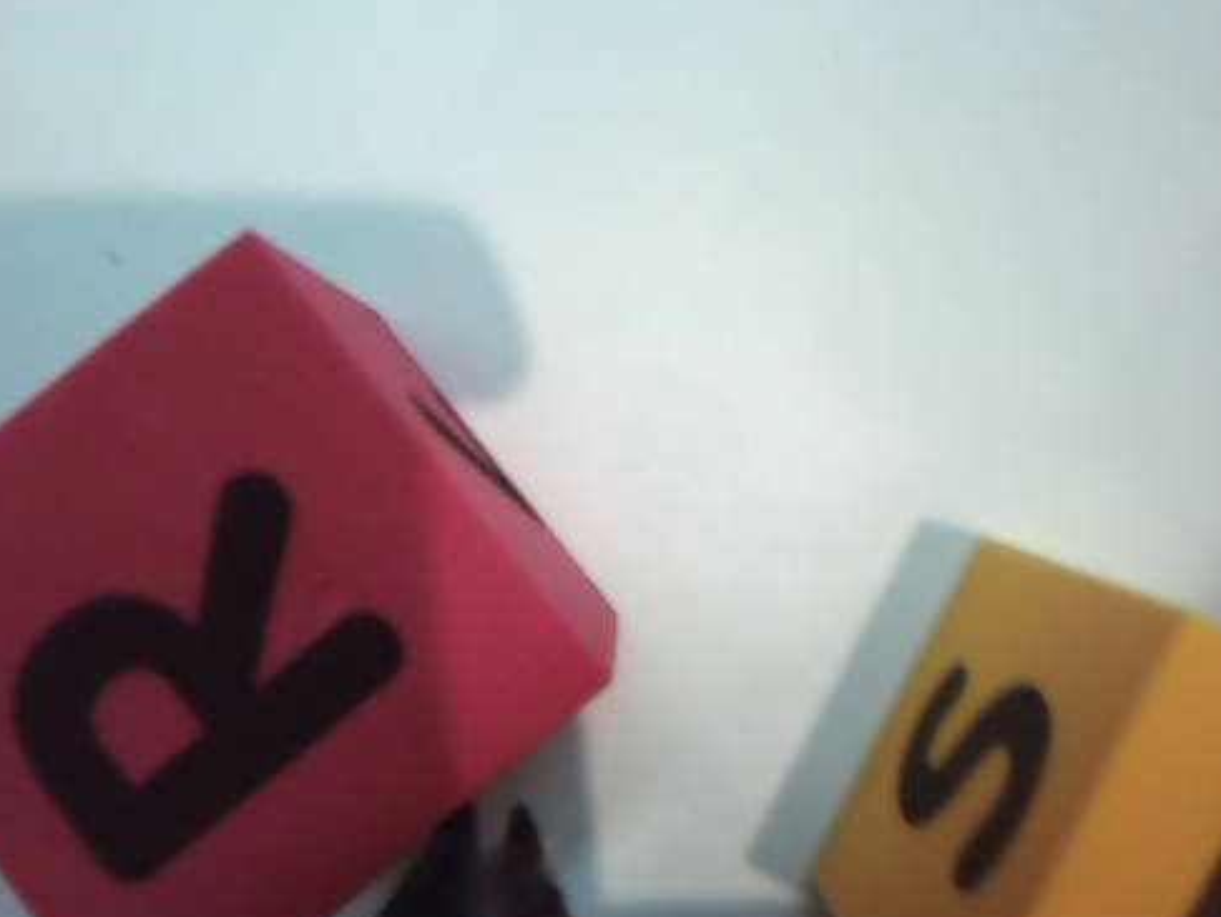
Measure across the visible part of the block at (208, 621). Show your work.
Actual size ≈ 5.1 cm
Opposite edges: (32, 402), (398, 856)
Size in pixels = √((398 − 32)² + (856 − 402)²) = 583 px
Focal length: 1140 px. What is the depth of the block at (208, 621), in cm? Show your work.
Distance = focal length × actual size / size in pixels = 1140 × 5.1 / 583 = 10.0 cm
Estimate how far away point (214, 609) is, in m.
0.099
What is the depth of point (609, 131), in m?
0.151
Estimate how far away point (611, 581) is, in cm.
15.2
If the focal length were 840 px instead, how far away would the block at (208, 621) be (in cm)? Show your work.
Distance = focal length × actual size / size in pixels = 840 × 5.1 / 583 = 7.3 cm
